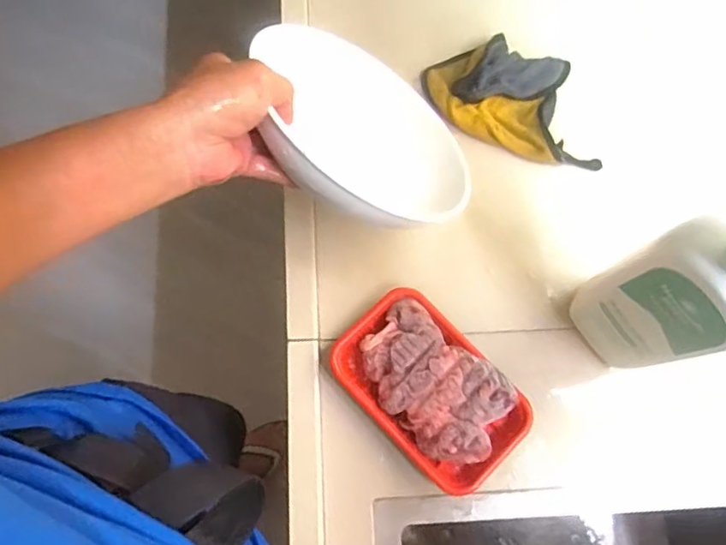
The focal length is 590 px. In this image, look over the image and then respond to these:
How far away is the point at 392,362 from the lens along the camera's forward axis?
52.2cm

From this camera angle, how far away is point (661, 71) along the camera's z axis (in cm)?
85.2

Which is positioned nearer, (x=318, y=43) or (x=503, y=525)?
(x=318, y=43)

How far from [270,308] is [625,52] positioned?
0.92m

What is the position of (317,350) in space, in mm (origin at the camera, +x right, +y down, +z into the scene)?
(-44, 74, 557)

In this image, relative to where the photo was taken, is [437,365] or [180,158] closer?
[180,158]

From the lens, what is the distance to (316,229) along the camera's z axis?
22.52 inches

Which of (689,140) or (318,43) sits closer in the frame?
(318,43)

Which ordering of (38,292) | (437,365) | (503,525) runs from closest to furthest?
(437,365) < (503,525) < (38,292)

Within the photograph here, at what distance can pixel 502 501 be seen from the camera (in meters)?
0.53

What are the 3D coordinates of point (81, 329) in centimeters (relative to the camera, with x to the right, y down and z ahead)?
(-66.7, 13.5, 139.0)

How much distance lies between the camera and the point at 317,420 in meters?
0.55

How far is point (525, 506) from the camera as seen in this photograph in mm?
530

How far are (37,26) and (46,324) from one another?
3.043 feet

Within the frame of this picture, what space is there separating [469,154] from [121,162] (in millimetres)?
353

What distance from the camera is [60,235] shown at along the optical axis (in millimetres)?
368

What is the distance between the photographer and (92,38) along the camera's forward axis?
69.32 inches

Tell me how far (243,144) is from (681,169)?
2.262ft

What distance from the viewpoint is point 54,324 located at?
137.8 cm

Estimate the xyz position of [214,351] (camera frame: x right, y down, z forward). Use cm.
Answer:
(-36.0, 19.2, 142.1)

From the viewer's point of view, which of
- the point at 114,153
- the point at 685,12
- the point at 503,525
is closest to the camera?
the point at 114,153

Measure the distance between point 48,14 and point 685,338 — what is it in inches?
74.64

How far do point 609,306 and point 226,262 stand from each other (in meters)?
1.06
